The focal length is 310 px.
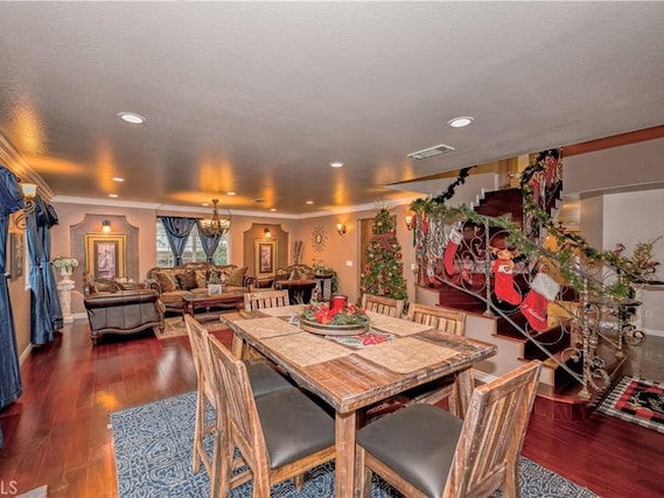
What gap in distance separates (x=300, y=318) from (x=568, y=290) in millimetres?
5894

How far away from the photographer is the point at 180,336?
4.93 metres

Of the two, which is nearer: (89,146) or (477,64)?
(477,64)

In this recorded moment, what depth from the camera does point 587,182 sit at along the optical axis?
17.2ft

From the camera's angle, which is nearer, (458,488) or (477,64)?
(458,488)

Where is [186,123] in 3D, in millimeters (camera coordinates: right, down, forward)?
(-1107, -954, 2277)

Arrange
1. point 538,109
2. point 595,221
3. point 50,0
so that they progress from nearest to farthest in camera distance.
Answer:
point 50,0, point 538,109, point 595,221

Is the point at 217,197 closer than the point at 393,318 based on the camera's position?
No

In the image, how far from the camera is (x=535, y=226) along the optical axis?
4.95 meters

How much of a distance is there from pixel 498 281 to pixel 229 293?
510 centimetres

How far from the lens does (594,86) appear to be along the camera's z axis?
1845 mm

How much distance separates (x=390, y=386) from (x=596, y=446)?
221 centimetres

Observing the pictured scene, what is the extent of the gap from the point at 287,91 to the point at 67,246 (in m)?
6.72

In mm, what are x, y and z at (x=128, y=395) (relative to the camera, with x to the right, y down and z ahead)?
(-2052, 1481, 3012)

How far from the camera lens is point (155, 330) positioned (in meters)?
5.11

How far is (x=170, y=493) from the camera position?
184 cm

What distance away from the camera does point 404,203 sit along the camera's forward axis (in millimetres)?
6392

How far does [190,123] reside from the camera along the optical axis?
7.48 ft

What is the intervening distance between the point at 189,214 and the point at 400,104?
7038 mm

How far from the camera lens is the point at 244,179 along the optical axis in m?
4.27

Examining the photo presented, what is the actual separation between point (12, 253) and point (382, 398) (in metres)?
4.43

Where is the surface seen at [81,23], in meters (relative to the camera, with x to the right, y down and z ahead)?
(-1.04, -0.93, 1.23)

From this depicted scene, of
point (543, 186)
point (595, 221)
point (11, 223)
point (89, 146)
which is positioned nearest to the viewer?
point (89, 146)
